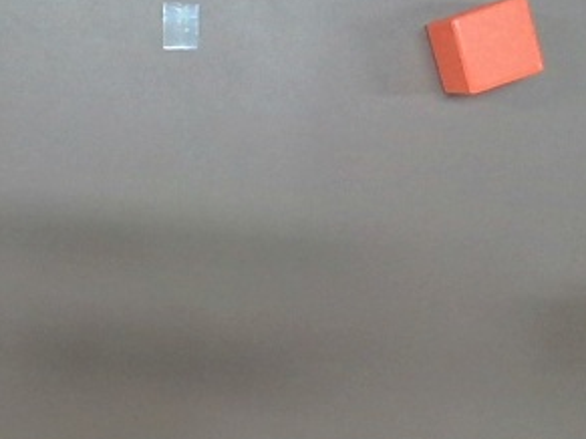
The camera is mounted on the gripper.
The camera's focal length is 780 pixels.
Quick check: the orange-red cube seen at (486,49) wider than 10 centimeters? nope
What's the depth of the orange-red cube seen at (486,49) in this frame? Estimated at 47.8 centimeters.
